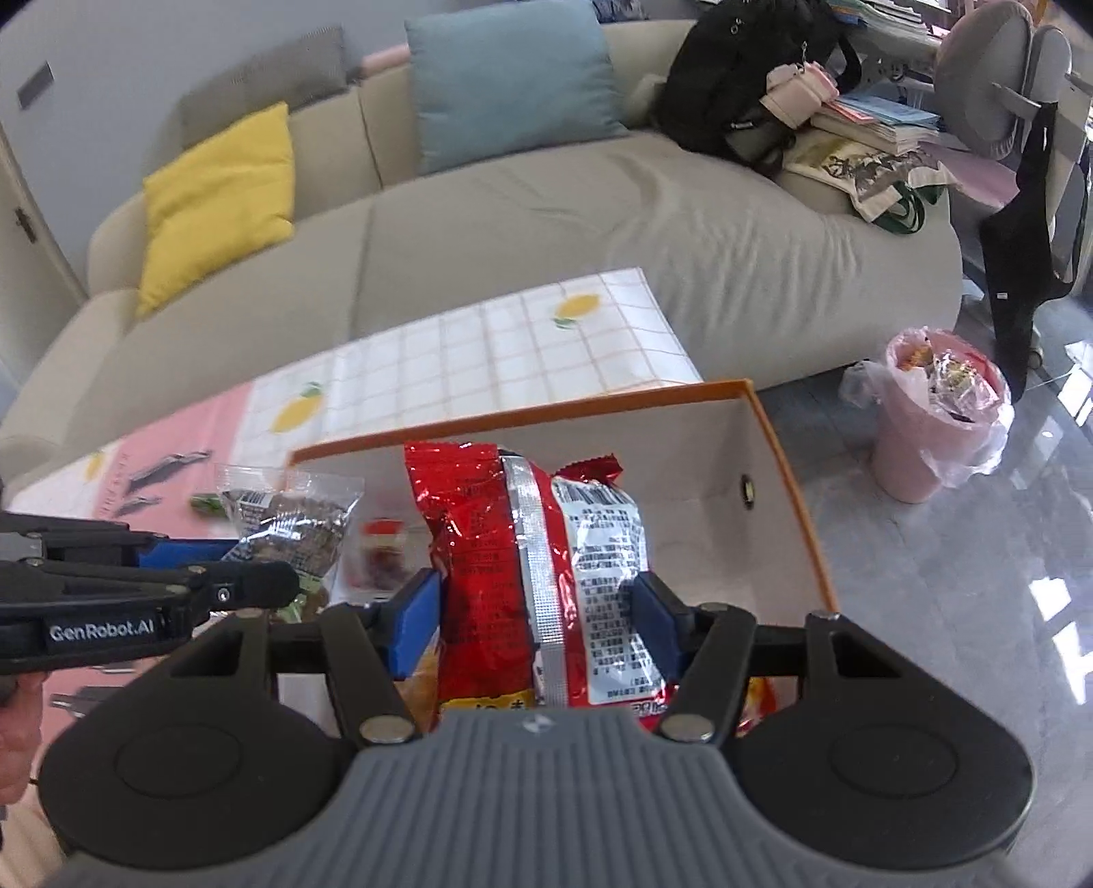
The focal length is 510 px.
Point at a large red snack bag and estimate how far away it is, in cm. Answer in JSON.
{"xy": [537, 553], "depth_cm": 13.0}
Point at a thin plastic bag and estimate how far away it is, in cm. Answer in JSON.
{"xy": [947, 399], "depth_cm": 56.3}
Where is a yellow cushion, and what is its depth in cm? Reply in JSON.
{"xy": [218, 205], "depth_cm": 85.4}
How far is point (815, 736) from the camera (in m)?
0.05
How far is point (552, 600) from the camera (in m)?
0.12
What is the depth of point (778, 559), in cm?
25.7
